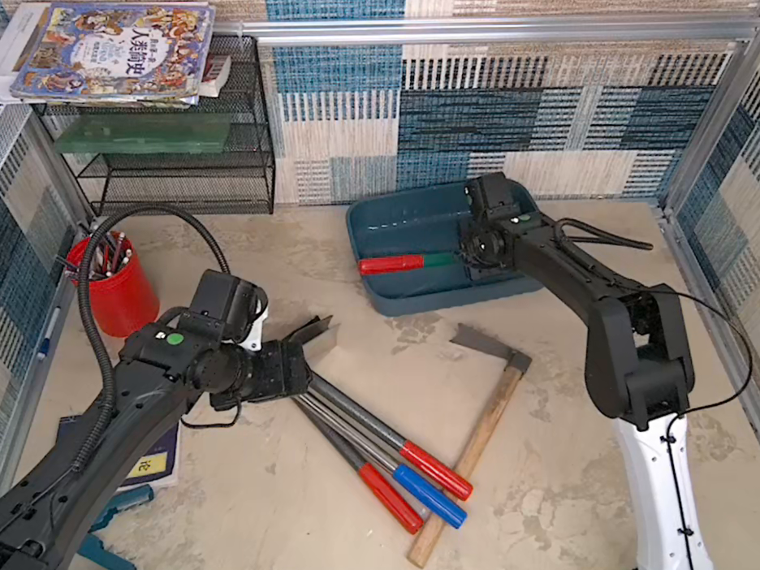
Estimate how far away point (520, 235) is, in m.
0.791
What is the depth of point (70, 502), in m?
0.448
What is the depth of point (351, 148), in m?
1.167
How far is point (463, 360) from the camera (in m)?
1.020
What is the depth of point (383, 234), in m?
1.190
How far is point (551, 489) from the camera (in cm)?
88.0
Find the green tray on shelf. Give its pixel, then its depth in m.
(86, 132), 1.010 m
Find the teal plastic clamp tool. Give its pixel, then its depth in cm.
(92, 546), 82.0 cm
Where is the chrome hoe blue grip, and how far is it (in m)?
(429, 495), 0.824 m
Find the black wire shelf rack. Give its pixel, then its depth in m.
(120, 184), 1.211 m
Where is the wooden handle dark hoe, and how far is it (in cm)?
(518, 363), 98.5 cm
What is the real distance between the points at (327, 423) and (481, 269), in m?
0.344
